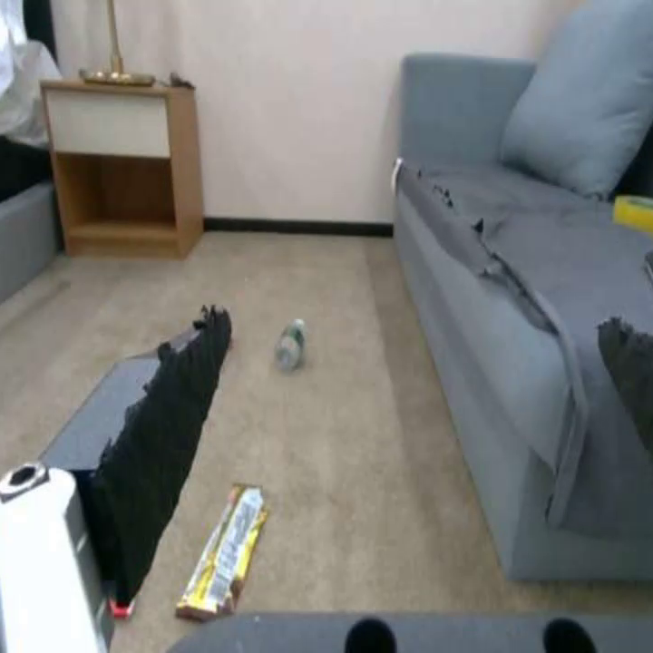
Camera-to-gold wrapper range (mm)? Reply in plain English.
Answer:
Seen from the camera, the gold wrapper lies at a depth of 636 millimeters.
Checking: how far is the bottle from my camera right now (mm)? Reply in plain English.
Answer:
Along the camera's viewing axis, the bottle is 1052 millimeters out.
Tell me how wide the gold wrapper is. Report lengths in mm. Reply in plain English.
Answer:
The gold wrapper measures 72 millimeters across.
